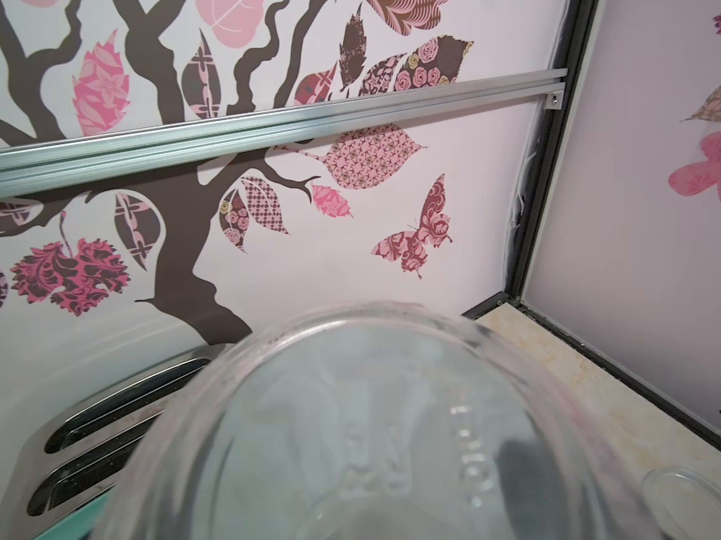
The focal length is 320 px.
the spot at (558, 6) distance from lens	48.7 centimeters
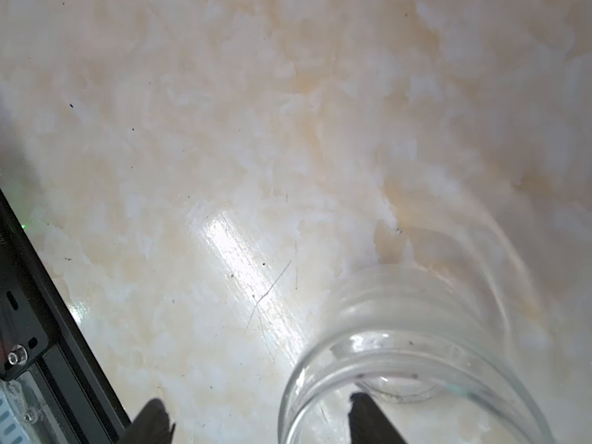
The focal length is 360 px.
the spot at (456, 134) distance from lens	19.0 centimeters
